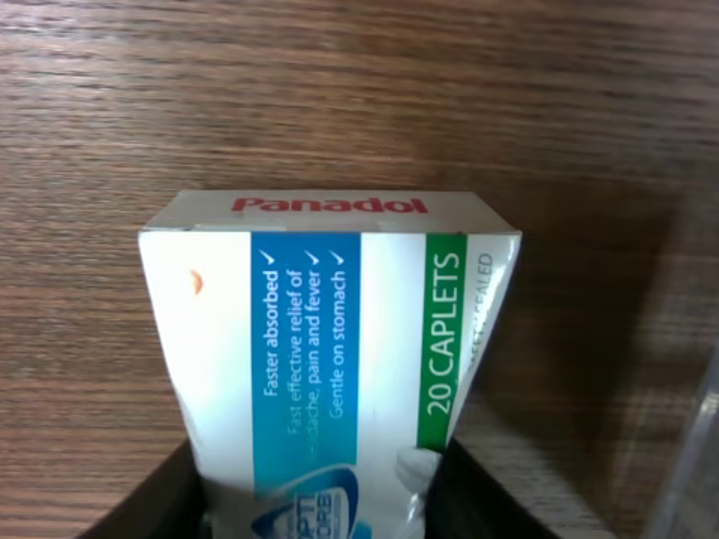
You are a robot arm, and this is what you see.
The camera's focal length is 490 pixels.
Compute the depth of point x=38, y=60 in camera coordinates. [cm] About 7.7 centimeters from the camera.
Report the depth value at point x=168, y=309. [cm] It's 6.2 centimeters away.
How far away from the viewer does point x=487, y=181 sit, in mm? Somewhere near 92 millimeters.
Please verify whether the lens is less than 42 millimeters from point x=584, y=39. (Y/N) N.
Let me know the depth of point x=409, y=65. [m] Roughly 0.084 meters from the viewpoint.
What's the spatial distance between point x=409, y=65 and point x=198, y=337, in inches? 2.2 inches or so.
